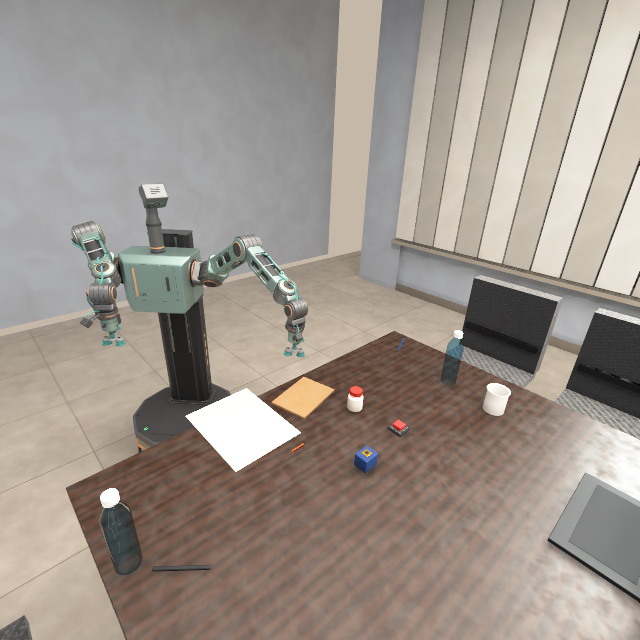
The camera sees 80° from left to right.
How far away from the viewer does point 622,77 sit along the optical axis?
8.856 feet

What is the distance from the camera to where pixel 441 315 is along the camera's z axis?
162.77 inches

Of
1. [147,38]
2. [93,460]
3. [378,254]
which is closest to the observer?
[93,460]

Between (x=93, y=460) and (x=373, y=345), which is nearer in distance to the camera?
(x=373, y=345)

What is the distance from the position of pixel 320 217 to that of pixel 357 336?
8.974 ft

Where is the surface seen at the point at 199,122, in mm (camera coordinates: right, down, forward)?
(-1288, -2111, 4078)

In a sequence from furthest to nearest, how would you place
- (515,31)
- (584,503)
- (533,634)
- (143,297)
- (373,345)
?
(515,31), (373,345), (143,297), (584,503), (533,634)

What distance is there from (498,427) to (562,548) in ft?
1.562

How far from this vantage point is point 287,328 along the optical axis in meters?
1.375

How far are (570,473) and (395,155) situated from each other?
3798 mm

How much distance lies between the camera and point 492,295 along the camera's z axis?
230.1 centimetres

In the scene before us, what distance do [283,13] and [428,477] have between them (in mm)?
5071

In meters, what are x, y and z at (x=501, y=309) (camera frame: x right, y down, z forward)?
(1.087, -0.063, 2.284)

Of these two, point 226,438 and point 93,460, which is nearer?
point 226,438

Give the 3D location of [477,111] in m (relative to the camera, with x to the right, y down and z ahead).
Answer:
(1.427, -1.889, 3.456)

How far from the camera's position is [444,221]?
3.980 metres

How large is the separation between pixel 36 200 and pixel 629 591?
4400 millimetres

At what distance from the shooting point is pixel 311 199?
5.502 m

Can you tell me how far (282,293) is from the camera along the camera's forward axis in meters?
1.338

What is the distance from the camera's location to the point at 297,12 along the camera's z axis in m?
4.405

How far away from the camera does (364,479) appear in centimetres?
119.6

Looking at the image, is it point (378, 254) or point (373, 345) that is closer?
point (373, 345)

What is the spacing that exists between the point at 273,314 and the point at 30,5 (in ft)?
10.231
